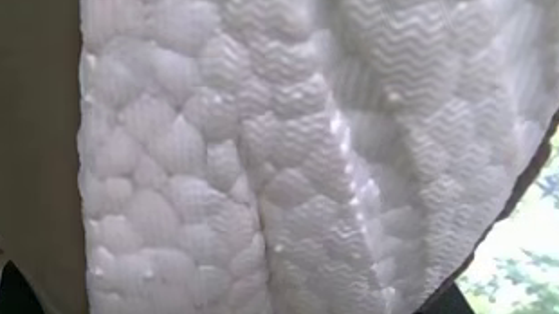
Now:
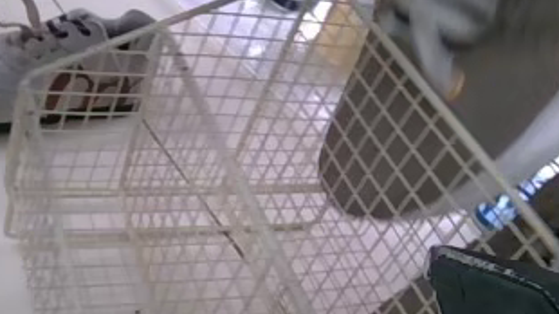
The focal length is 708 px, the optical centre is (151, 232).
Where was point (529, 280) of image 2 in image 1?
on the gripper
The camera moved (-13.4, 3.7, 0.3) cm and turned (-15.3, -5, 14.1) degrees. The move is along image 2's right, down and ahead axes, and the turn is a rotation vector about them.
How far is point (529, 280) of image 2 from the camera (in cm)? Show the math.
Match in image 1: it moves with the camera, so can't triangulate
Depth ≈ 7.9 cm
